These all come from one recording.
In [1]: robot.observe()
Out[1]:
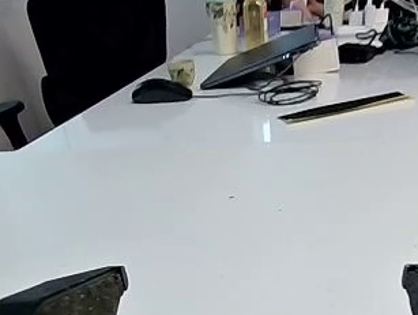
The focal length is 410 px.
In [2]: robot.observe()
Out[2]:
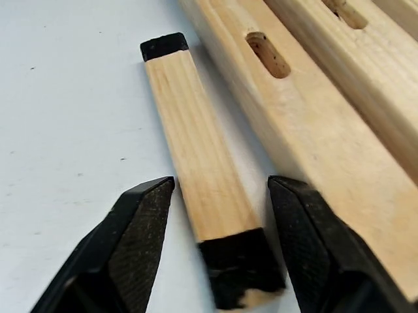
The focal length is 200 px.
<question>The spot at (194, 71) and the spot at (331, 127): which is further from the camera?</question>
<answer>the spot at (194, 71)</answer>
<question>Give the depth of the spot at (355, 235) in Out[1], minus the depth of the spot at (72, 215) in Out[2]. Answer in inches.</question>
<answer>8.1in</answer>
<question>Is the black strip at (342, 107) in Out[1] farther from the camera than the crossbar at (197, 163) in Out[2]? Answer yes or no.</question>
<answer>yes</answer>
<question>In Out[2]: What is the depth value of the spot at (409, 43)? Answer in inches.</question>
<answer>about 3.8in</answer>
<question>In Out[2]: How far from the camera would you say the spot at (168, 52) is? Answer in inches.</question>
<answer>about 4.6in</answer>
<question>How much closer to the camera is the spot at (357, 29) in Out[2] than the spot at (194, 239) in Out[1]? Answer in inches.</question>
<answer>9.0in</answer>
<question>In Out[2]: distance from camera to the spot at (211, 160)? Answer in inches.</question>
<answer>about 3.6in</answer>
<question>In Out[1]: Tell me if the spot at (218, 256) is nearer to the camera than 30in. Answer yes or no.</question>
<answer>yes</answer>
